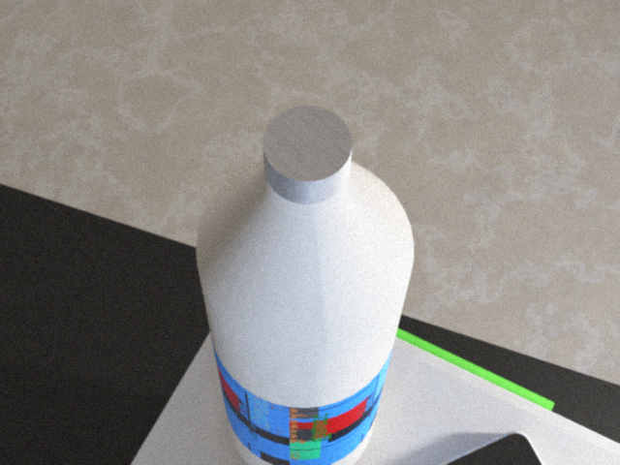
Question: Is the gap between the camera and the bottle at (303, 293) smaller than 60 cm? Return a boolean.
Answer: True

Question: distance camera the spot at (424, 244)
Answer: 180.9 cm

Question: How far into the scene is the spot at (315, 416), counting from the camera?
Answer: 47.6 cm

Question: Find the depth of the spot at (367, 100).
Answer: 194.5 cm

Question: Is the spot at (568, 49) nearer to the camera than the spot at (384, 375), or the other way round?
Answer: The spot at (384, 375)

